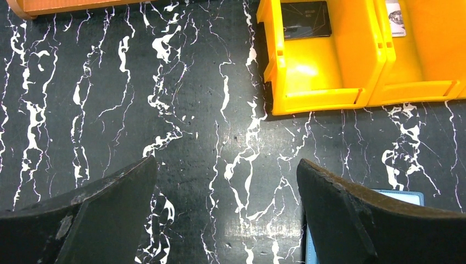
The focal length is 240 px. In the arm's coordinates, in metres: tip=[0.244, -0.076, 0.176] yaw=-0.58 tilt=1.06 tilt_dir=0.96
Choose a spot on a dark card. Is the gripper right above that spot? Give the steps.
Dark card: at (306, 21)
Going straight down, the gripper lands at: (219, 170)
Error right in the image ≈ 0.122 m
Error up in the image ≈ 0.211 m
Image right, in the arm's axes = (cos(yaw), sin(yaw)) = (cos(-0.58), sin(-0.58)) = (0.836, -0.548)
Image up, in the arm's axes = (-sin(yaw), cos(yaw)) = (0.548, 0.836)
Move = error right × image right + error up × image up = 0.122 × (0.836, -0.548) + 0.211 × (0.548, 0.836) = (0.218, 0.110) m
New position = tip + move = (0.244, -0.076) + (0.218, 0.110) = (0.462, 0.034) m
Distance to move = √(0.218² + 0.110²) = 0.244 m
Lined up (within 0.02 m)? 0.244 ≥ 0.02, so no
